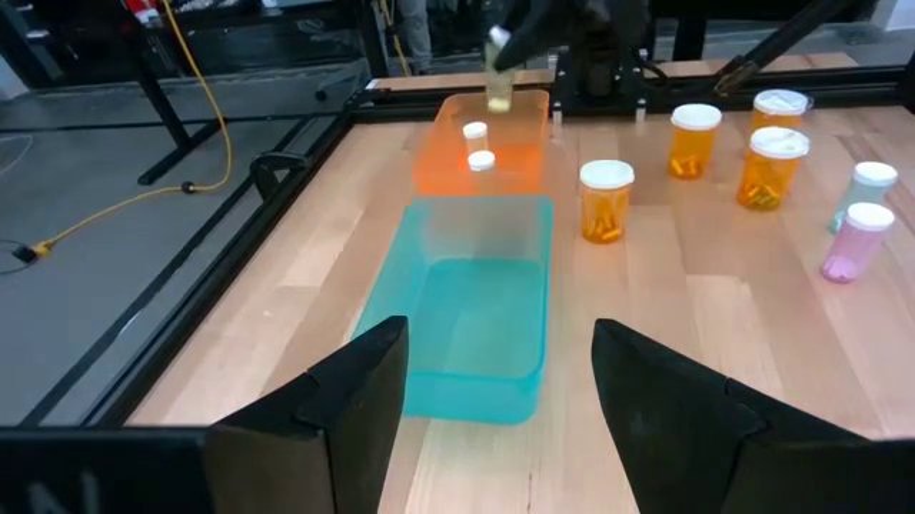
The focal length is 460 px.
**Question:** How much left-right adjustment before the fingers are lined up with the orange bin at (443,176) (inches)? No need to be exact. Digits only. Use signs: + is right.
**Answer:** -1

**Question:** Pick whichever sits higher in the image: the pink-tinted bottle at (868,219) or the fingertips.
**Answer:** the pink-tinted bottle at (868,219)

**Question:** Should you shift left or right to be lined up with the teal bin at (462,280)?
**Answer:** left

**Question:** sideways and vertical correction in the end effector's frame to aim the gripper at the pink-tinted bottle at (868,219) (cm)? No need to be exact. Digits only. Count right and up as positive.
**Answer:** (28, -3)

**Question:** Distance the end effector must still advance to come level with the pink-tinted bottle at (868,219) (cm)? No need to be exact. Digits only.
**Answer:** 23

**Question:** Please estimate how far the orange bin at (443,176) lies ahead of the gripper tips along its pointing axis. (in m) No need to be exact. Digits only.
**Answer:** 0.36

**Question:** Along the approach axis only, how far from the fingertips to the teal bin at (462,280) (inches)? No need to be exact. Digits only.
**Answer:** 12

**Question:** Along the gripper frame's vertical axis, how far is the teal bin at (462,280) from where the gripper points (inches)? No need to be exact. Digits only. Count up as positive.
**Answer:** -4

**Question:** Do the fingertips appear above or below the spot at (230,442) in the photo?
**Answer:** above

